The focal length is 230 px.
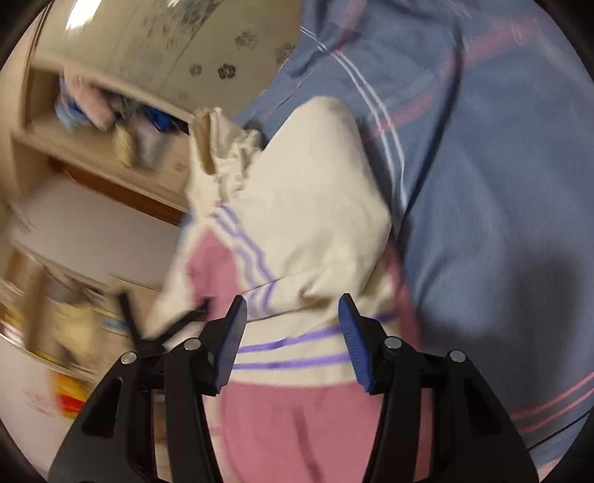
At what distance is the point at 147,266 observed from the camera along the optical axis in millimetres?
1823

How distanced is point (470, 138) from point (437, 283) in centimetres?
11.7

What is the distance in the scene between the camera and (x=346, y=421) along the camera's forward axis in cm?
11.5

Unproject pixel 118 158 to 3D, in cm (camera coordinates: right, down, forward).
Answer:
(-108.0, -51.9, 102.2)

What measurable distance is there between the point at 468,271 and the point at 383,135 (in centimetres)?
15.4

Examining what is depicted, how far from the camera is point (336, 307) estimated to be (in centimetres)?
15.3

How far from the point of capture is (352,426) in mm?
110

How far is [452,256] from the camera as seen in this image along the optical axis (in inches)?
4.54

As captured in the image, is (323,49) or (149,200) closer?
(323,49)

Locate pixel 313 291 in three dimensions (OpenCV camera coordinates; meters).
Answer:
(0.014, 0.034, 0.156)

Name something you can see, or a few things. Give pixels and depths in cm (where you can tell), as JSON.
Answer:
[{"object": "cluttered shelf", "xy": [111, 111]}, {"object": "jacket", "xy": [316, 207]}, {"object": "pink panel", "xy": [297, 420], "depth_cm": 14.2}, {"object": "blue bed cover", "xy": [482, 185], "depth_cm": 11.0}]

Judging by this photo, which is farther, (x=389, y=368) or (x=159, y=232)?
(x=159, y=232)

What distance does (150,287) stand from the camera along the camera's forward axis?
1406 millimetres

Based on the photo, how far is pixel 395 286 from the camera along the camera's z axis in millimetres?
137

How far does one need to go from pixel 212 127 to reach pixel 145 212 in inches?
81.42

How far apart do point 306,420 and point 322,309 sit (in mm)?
91

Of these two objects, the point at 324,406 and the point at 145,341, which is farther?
the point at 145,341

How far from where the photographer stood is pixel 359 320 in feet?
0.311
